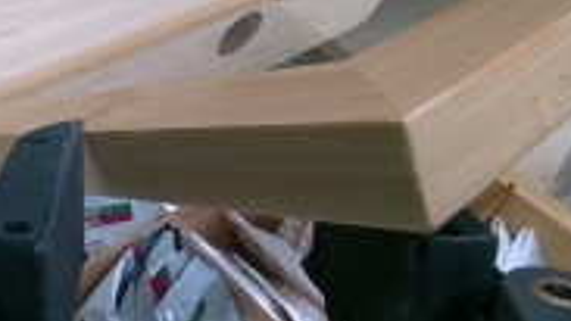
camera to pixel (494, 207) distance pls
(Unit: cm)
32.0cm
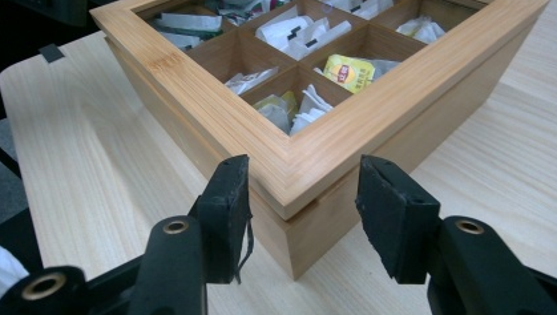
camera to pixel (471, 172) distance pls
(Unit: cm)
21.1cm
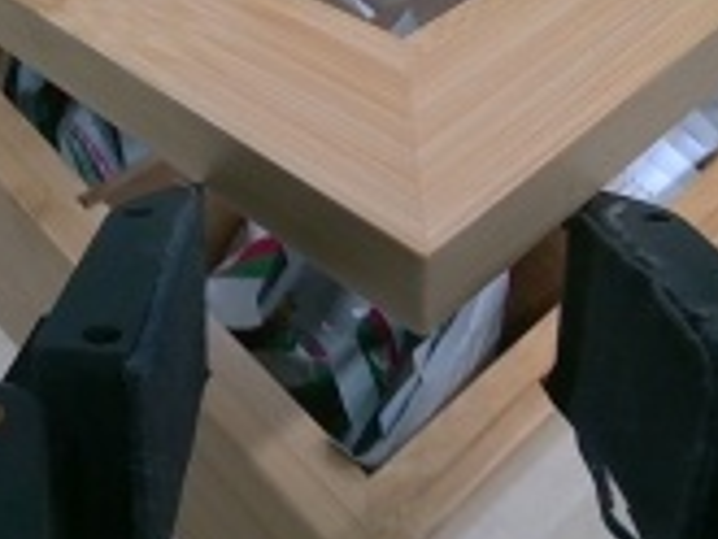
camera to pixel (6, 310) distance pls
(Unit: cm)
21.2cm
